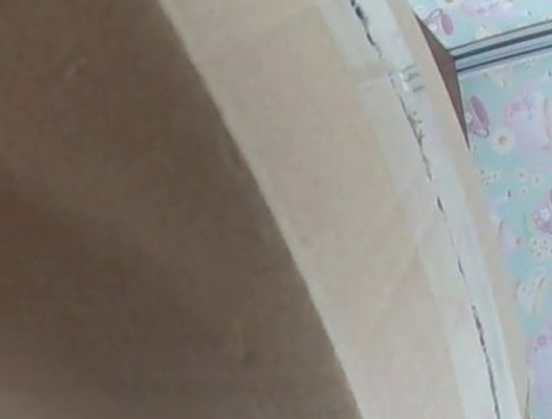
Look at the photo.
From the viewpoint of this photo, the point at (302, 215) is 10.6 cm away.
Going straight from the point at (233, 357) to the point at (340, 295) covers 2.7 cm.
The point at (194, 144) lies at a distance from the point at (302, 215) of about 2.3 cm.
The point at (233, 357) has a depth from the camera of 12.1 cm.
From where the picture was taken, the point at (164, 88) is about 9.6 cm away.
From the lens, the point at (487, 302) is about 18.1 cm away.
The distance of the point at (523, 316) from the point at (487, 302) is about 61.8 cm.
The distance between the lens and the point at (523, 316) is 72.9 cm.
